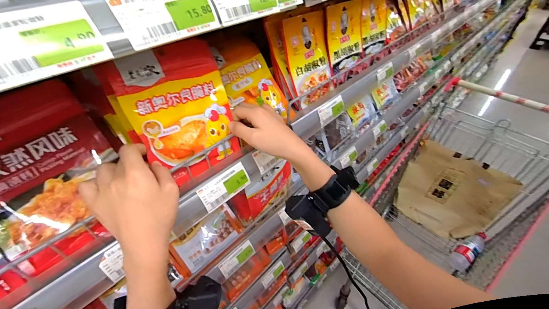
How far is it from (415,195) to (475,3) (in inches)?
33.30

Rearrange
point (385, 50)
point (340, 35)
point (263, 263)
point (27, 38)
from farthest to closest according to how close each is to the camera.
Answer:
point (263, 263), point (385, 50), point (340, 35), point (27, 38)

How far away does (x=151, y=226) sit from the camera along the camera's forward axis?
239 millimetres

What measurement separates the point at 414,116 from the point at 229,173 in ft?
3.854

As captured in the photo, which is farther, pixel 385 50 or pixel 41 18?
pixel 385 50

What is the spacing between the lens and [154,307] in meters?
0.239

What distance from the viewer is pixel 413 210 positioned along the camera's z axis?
3.745ft

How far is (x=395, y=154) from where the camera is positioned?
1332mm

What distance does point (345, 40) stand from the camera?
50.5 cm

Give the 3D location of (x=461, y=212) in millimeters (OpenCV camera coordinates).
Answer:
(820, 252, 1055)

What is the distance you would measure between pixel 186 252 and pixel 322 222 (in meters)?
0.279

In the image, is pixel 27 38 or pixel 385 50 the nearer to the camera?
pixel 27 38

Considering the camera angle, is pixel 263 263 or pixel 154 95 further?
pixel 263 263

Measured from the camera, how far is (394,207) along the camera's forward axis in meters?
1.170

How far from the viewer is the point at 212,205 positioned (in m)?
0.348

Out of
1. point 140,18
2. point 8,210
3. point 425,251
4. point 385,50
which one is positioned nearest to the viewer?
point 140,18

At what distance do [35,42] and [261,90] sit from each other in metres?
0.301

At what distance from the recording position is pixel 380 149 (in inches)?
40.12

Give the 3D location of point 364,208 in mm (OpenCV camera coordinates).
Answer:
(128, 77, 342)

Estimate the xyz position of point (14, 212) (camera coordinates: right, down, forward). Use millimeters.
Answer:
(-271, 60, 250)

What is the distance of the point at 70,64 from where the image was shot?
0.163m

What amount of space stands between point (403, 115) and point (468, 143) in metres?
0.282

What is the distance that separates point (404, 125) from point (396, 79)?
1.140 feet
